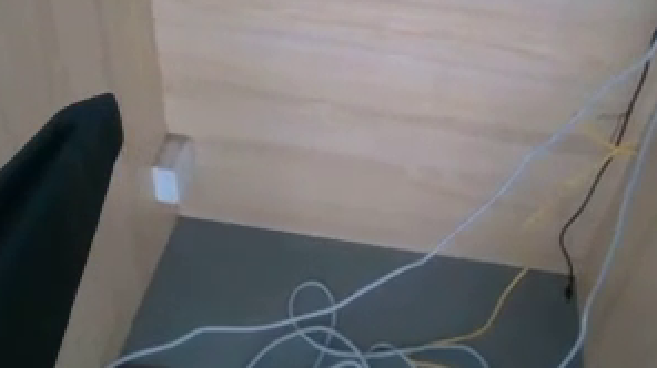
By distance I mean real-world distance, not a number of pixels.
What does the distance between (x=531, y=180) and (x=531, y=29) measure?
290 millimetres

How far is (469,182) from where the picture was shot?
1.219 m

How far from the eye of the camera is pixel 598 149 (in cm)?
112.4

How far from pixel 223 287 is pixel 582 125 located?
64.9 centimetres

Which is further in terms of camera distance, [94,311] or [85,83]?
[94,311]

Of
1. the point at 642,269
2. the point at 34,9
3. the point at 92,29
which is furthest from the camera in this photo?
the point at 642,269

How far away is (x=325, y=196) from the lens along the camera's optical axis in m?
1.293

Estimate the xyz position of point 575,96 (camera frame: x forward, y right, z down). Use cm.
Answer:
(106.4, 36.1, -12.7)

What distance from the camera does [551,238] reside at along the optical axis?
1283mm

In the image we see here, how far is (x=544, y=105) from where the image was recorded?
3.552 feet

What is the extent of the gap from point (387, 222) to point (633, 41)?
526 mm

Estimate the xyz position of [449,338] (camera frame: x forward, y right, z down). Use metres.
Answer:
(1.238, 0.201, 0.256)

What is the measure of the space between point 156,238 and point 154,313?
125 mm

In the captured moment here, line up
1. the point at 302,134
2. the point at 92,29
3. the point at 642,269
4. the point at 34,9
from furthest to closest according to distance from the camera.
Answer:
1. the point at 302,134
2. the point at 642,269
3. the point at 92,29
4. the point at 34,9

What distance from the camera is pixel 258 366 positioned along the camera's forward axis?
1201 mm

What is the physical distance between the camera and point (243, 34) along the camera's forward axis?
3.528ft

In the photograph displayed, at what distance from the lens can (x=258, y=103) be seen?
116.3 cm

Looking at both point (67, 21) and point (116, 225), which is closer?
point (67, 21)

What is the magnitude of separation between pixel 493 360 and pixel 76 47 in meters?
0.800

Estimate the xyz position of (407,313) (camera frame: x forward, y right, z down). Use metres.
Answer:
(1.264, 0.134, 0.220)

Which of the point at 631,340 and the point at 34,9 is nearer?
the point at 34,9

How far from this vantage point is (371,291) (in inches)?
50.62

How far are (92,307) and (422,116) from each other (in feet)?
1.820
